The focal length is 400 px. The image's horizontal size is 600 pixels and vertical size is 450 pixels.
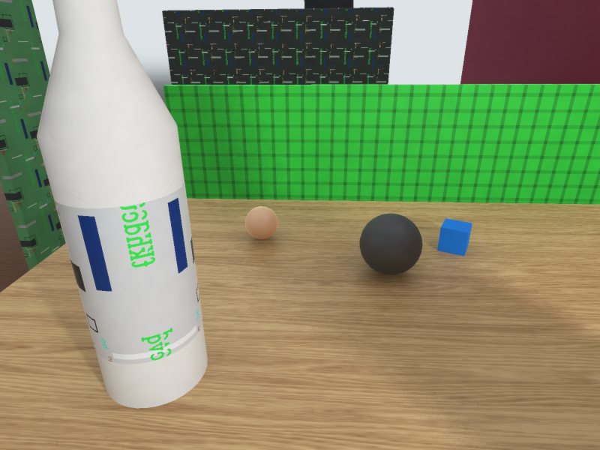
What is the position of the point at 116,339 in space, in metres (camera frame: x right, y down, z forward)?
(-0.117, 0.073, 0.254)

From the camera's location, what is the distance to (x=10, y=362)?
32.0 centimetres

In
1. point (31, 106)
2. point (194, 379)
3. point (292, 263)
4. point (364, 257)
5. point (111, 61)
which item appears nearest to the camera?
point (111, 61)

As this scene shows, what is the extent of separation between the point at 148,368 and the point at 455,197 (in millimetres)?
800

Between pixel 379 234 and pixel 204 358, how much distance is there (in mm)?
208

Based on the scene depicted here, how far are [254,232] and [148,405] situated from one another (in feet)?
0.847

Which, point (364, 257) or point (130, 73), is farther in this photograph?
point (364, 257)

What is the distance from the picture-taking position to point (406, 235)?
40.4 cm

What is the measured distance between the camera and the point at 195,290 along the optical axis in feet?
0.923

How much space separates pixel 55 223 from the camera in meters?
1.591

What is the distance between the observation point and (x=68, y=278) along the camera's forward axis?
1.433ft

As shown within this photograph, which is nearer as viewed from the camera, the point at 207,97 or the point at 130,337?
the point at 130,337

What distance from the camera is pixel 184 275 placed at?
26.3 centimetres

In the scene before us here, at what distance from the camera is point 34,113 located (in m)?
1.465

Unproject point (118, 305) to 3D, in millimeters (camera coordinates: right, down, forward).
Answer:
(-111, 49, 243)

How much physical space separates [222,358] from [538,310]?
0.970ft

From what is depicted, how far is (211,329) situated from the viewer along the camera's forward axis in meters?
0.356
